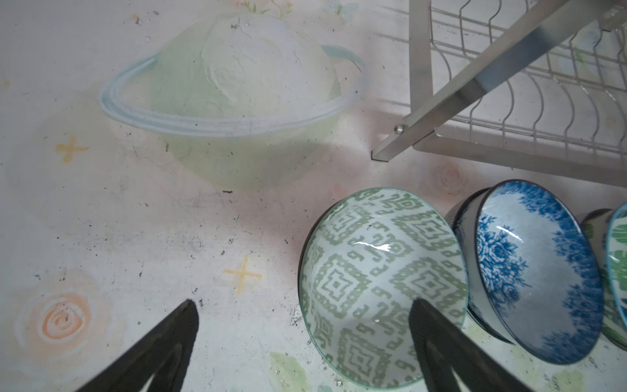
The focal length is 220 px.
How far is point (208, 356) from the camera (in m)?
0.18
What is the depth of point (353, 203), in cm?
16.0
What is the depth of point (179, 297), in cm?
18.8
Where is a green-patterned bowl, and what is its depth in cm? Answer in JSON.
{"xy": [379, 282], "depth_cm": 19.4}
